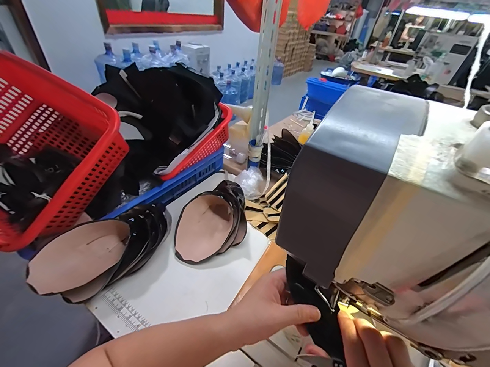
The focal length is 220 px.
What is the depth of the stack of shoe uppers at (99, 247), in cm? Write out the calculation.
Opposite edges: (33, 291), (167, 212)
Physical size ≈ 34.1 cm
Apparent size = sqrt((167 - 33)^2 + (291 - 212)^2) = 156 px
Depth = focal length * physical size / apparent size = 220 * 34.1 / 156 = 48.1 cm
